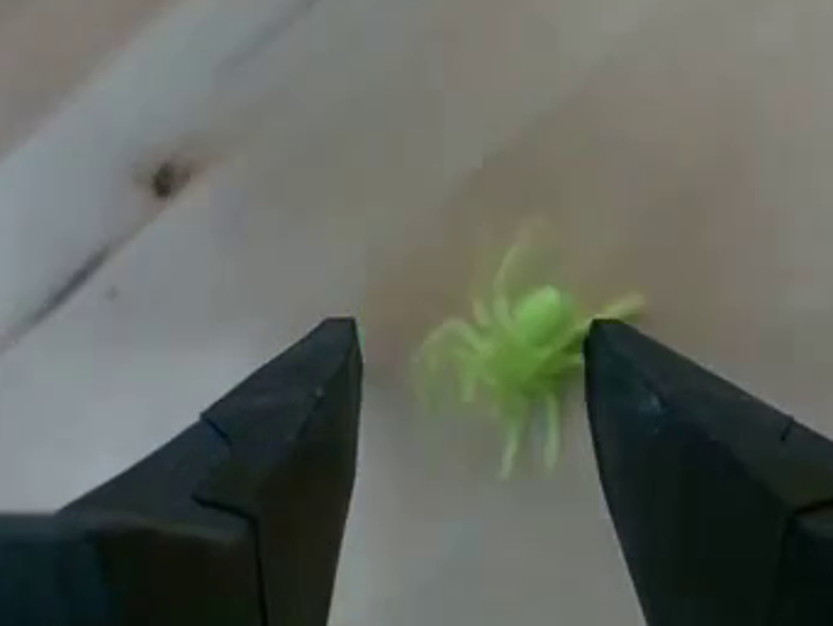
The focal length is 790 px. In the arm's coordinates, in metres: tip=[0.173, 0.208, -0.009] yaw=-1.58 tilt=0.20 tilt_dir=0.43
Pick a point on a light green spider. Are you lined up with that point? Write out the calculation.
Light green spider: at (510, 351)
Going straight down, the gripper lands at: (482, 353)
Offset right in the image ≈ 0.004 m
Offset up in the image ≈ 0.000 m
Image right, in the arm's axes = (cos(yaw), sin(yaw)) = (cos(-1.58), sin(-1.58)) = (-0.009, -1.000)
Image up, in the arm's axes = (-sin(yaw), cos(yaw)) = (1.000, -0.009)
Move = offset right × image right + offset up × image up = 0.004 × (-0.009, -1.000) + 0.000 × (1.000, -0.009) = (0.000, -0.004) m
New position = tip + move = (0.173, 0.208) + (0.000, -0.004) = (0.173, 0.204) m
Distance to move = √(0.000² + (-0.004)²) = 0.004 m
Lined up (within 0.02 m)? 0.004 < 0.02, so yes
